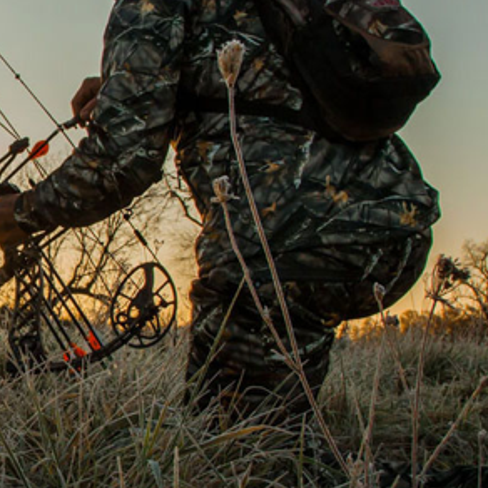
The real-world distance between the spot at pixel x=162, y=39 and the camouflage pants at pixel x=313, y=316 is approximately 0.55 meters.
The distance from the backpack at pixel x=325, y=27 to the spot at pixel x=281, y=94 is 0.14 meters.
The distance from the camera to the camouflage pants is 1.43 meters.
